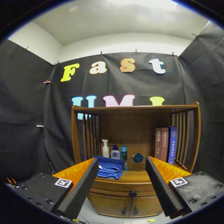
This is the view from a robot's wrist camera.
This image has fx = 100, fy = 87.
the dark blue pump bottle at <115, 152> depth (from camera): 0.630 metres
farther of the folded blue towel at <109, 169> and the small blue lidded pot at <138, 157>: The small blue lidded pot
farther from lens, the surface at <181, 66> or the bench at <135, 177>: The surface at <181, 66>
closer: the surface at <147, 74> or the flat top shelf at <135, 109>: The flat top shelf at <135, 109>
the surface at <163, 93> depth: 1.097 metres
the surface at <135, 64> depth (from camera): 1.266 metres
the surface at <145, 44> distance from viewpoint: 1.353 metres
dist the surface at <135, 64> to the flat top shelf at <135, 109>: 1.165 metres
